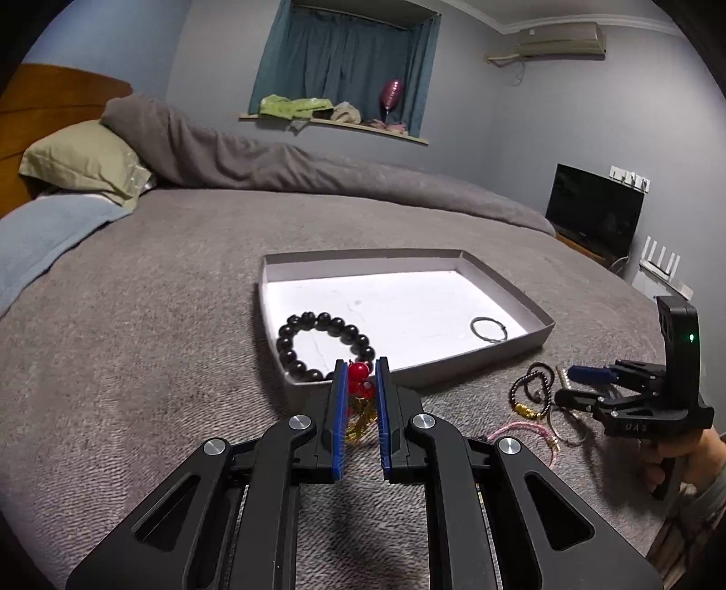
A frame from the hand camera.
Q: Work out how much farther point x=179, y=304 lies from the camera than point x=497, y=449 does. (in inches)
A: 7.3 inches.
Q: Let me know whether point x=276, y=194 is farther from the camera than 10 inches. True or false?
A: True.
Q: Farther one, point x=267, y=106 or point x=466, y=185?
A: Point x=267, y=106.
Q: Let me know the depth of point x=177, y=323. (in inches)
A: 8.7 inches.
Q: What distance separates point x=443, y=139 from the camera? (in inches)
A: 88.3 inches.
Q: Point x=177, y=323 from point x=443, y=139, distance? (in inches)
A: 106.2 inches.
